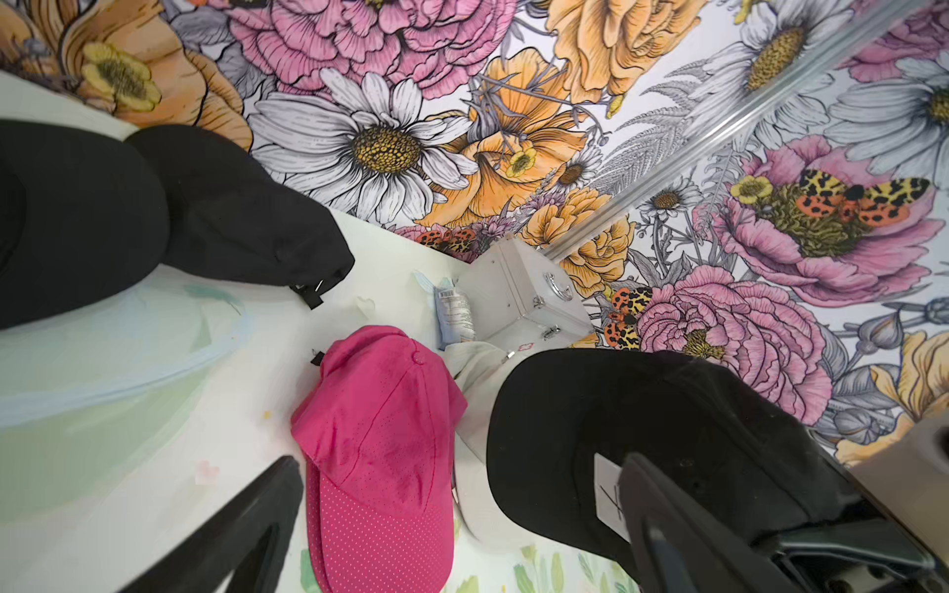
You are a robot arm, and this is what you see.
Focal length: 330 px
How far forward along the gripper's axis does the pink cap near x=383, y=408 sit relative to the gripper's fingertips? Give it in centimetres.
19.7 cm
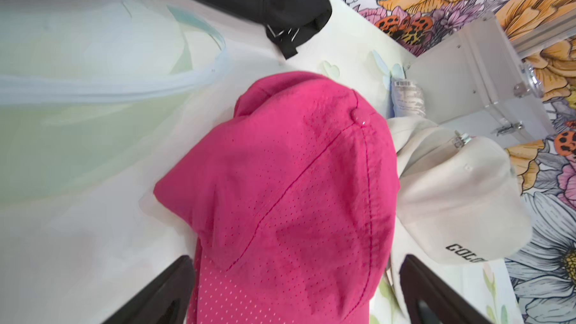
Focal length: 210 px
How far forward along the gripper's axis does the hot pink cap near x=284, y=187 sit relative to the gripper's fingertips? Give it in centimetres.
6.1 cm
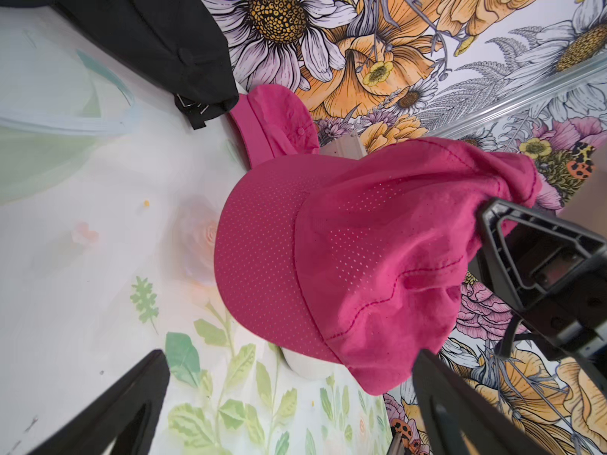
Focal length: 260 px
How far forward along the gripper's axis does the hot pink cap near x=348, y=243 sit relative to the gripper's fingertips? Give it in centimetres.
7.5 cm
